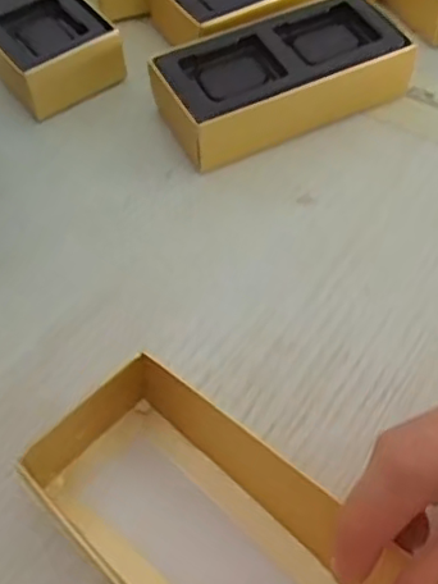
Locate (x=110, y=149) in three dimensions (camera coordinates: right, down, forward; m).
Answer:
(-0.053, -0.070, 0.347)

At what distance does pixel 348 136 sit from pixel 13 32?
17.8cm

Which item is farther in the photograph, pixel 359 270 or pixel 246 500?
pixel 359 270

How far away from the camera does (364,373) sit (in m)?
0.279

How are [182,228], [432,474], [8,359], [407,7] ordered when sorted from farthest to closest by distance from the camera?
[407,7]
[182,228]
[8,359]
[432,474]

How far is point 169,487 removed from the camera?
0.250 meters

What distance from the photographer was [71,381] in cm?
27.7

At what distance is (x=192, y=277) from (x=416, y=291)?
9.2 cm

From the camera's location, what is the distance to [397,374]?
10.94 inches

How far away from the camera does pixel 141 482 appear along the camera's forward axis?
0.827 feet

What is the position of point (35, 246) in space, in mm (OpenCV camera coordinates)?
(-82, -20, 316)

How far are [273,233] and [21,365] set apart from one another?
120mm

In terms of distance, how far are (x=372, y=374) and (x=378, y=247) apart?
61mm

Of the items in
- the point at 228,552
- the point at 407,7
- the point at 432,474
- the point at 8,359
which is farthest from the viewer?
the point at 407,7

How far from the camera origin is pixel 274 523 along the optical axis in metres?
0.243

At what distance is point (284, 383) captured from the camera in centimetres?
27.6

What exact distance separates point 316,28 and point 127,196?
0.125 meters

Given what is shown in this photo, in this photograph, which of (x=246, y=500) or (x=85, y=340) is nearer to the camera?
(x=246, y=500)

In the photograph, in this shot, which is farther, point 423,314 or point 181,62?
point 181,62

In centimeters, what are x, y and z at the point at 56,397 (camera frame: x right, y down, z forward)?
(-6.1, 4.0, 27.3)

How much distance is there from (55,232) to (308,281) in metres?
0.114

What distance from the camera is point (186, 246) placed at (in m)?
0.310

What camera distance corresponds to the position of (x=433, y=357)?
28.2cm
